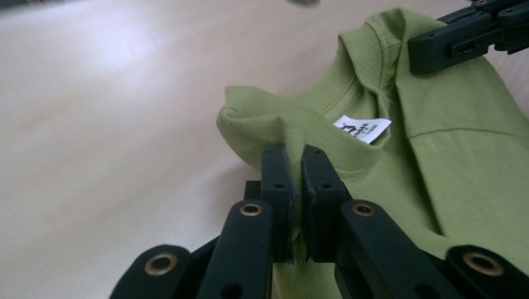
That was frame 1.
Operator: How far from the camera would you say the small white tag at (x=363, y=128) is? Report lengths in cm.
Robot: 16.4 centimetres
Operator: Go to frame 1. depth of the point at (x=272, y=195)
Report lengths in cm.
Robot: 7.7 centimetres
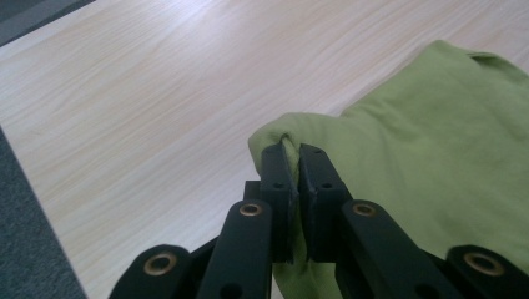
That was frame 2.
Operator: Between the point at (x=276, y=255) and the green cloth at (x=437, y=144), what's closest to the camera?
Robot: the point at (x=276, y=255)
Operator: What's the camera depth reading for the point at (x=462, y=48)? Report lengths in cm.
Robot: 29.2 centimetres
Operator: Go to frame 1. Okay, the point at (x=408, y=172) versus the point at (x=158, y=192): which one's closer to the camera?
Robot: the point at (x=158, y=192)
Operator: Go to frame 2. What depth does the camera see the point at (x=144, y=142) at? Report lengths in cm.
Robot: 25.3 centimetres
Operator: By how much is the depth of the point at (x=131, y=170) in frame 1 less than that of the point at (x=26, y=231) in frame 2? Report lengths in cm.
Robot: 67.4 centimetres
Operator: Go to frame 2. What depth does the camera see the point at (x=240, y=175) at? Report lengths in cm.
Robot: 24.1 centimetres
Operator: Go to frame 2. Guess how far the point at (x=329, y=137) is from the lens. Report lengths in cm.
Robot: 24.2 centimetres
